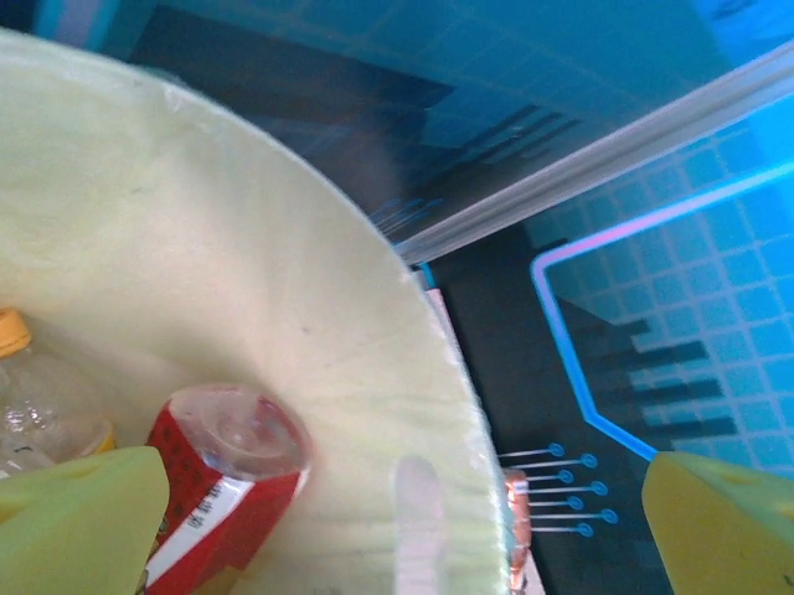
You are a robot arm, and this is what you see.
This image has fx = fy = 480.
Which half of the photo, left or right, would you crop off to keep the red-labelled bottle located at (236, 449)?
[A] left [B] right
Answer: [B]
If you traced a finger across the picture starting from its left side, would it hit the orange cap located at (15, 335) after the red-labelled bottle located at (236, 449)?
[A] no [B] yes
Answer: [A]
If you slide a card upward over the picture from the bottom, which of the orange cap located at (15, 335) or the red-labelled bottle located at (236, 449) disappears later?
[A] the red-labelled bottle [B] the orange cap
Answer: [B]
